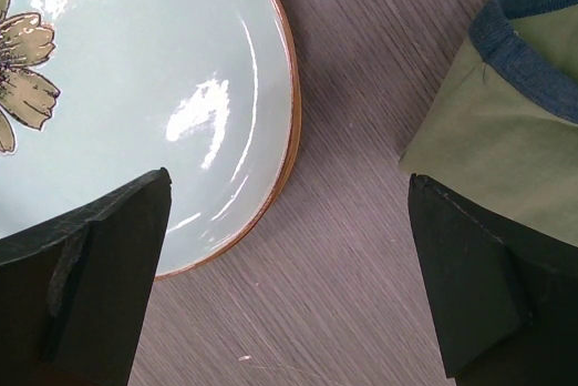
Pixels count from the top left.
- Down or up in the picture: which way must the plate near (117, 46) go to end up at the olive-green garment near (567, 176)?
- Down
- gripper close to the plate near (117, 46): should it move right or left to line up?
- Left
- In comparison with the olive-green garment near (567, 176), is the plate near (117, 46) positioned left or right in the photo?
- Left
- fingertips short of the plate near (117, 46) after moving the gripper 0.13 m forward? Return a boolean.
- False
